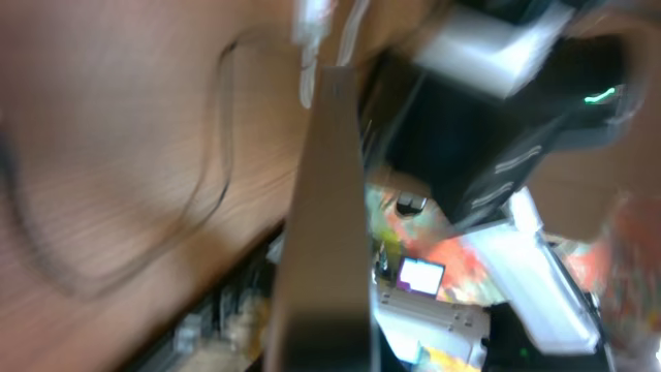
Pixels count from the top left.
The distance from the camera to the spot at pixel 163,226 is 0.34 m.
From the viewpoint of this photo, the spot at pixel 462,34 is 0.15 m away.
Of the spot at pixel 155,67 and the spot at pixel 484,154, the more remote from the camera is the spot at pixel 155,67.
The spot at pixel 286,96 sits 0.51 m from the camera.
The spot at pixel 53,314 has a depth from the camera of 0.26 m.
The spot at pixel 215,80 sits 0.35 m from the camera.
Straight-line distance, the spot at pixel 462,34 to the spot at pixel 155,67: 0.25 m.
